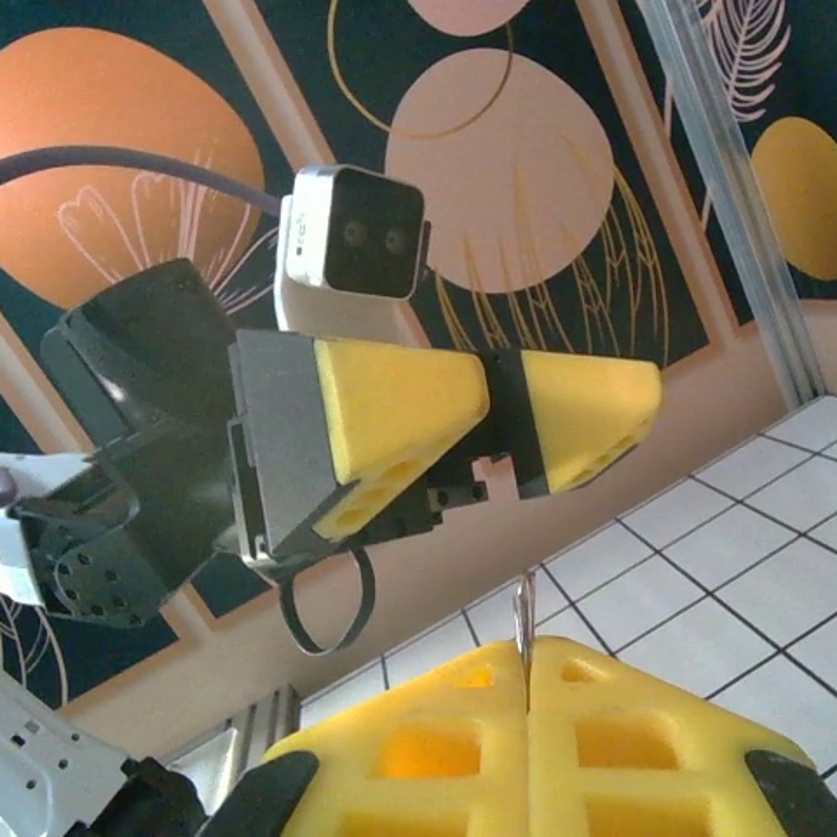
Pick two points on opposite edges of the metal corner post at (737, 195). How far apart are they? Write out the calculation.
Physical size ~ 5.0 cm
Opposite edges: (714, 204), (757, 189)
Size in the image = sqrt((757 - 714)**2 + (204 - 189)**2) = 46 px
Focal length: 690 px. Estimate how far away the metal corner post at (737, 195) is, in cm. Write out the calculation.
Depth = focal length * physical size / size in the image = 690 * 5.0 / 46 = 75.0 cm
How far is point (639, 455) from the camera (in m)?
0.845
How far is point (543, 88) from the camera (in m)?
0.742
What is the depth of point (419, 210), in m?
0.255
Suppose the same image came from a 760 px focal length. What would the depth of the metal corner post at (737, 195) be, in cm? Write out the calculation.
Depth = focal length * physical size / size in the image = 760 * 5.0 / 46 = 82.6 cm
